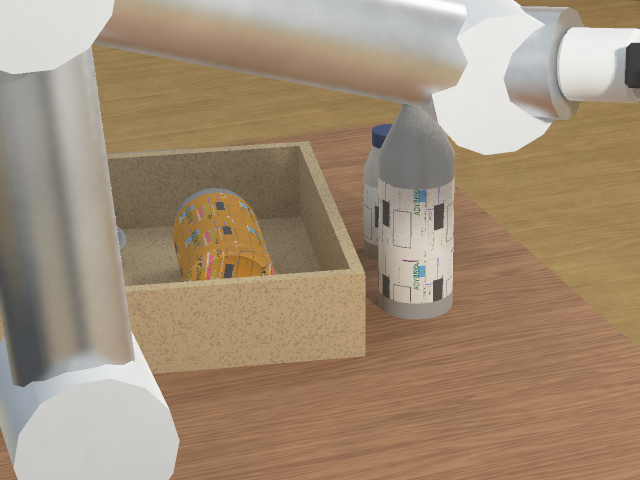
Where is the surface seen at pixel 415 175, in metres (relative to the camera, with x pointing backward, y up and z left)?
(-1.667, 0.053, -0.079)

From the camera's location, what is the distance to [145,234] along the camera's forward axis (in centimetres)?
188.3

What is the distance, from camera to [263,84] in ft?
13.921

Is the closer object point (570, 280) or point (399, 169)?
point (399, 169)

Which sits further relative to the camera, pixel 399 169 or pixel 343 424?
pixel 399 169

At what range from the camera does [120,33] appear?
115.5cm

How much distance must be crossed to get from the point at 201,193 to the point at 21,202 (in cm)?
64.3

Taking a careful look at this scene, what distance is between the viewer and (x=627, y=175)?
3.759 m

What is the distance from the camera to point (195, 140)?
394.9cm

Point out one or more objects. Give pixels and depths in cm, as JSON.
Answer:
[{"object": "bottle", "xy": [415, 217], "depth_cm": 168.2}]

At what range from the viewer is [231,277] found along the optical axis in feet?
5.493

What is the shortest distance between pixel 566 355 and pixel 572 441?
142 mm

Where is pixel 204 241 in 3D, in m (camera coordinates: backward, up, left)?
(-1.690, -0.001, 0.097)

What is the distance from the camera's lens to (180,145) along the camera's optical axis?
3926 mm

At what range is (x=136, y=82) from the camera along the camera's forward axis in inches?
167.86

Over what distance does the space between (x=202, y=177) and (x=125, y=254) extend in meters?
0.108

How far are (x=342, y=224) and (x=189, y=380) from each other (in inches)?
7.91

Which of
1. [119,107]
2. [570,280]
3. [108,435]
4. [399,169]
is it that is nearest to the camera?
[108,435]
